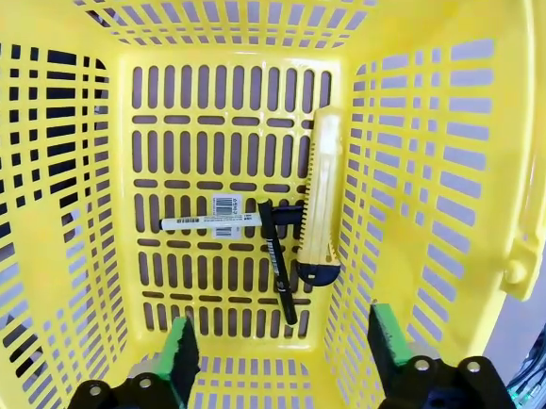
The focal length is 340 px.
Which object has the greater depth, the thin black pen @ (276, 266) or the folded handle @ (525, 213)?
the thin black pen
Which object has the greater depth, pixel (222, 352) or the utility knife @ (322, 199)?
pixel (222, 352)
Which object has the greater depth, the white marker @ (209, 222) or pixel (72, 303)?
the white marker @ (209, 222)
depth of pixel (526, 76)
9.1cm
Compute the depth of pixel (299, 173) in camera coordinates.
28.1cm
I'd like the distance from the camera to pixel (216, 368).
29.4cm
